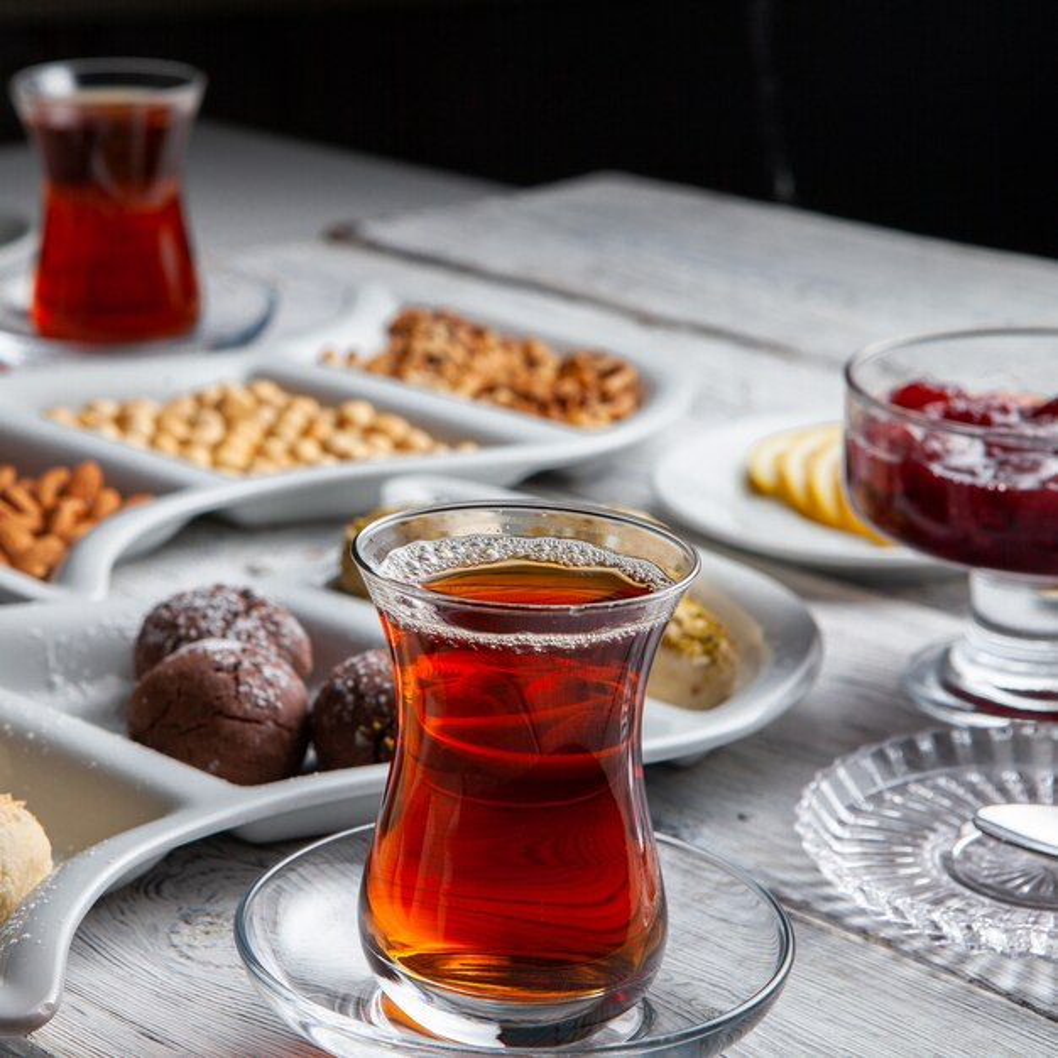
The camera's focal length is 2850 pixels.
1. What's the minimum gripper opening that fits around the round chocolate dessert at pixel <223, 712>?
Roughly 35 millimeters.
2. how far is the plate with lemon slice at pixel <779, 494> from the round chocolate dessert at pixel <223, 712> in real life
Roughly 222 millimeters.
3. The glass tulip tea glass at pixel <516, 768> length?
Roughly 90 millimeters.
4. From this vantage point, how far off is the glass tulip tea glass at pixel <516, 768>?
Roughly 474 millimeters.
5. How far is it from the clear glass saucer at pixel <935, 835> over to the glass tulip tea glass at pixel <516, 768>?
Roughly 121 millimeters.
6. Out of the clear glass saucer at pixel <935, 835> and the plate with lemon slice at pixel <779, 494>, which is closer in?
The clear glass saucer.
